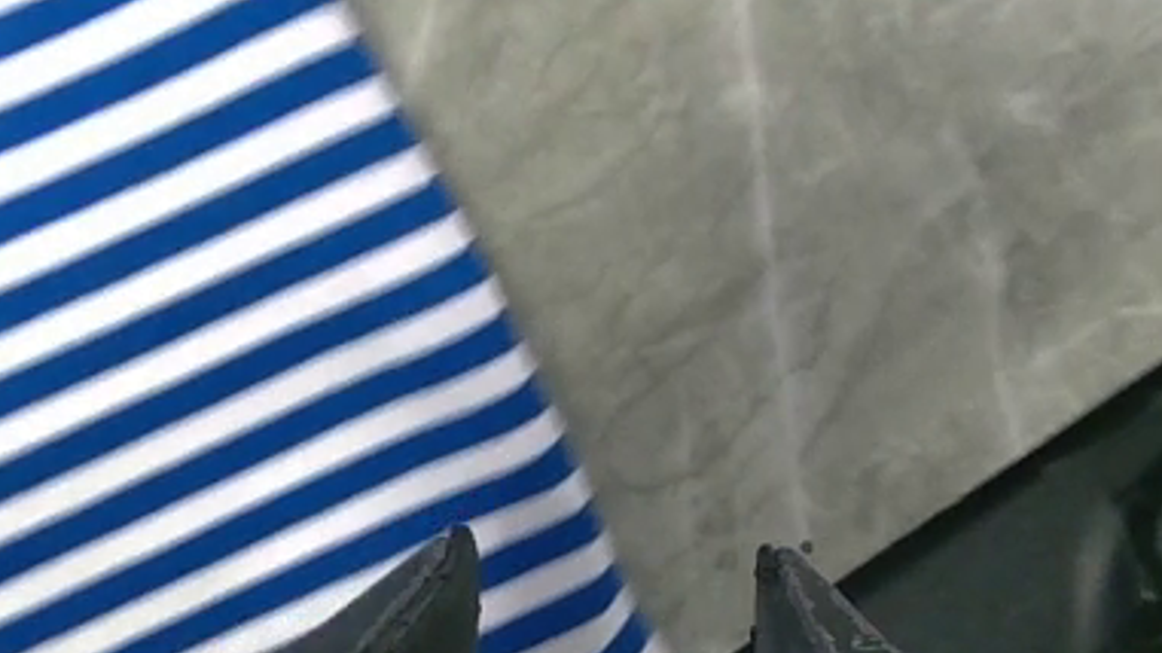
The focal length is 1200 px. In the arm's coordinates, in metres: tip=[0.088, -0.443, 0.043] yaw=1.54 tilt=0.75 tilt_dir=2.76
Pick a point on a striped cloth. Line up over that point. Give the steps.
Striped cloth: at (105, 343)
Going straight down, the gripper lands at: (565, 513)
Error right in the image: about -0.061 m
Error up in the image: about 0.026 m
Image right, in the arm's axes = (cos(yaw), sin(yaw)) = (cos(1.54), sin(1.54)) = (0.031, 1.000)
Image up, in the arm's axes = (-sin(yaw), cos(yaw)) = (-1.000, 0.031)
Move = error right * image right + error up * image up = -0.061 * (0.031, 1.000) + 0.026 * (-1.000, 0.031) = (-0.028, -0.060) m
New position = tip + move = (0.088, -0.443) + (-0.028, -0.060) = (0.060, -0.503) m
Length of the move = sqrt((-0.028)^2 + (-0.060)^2) = 0.066 m
Lined up to begin with (within 0.02 m)? 0.066 >= 0.02, so no
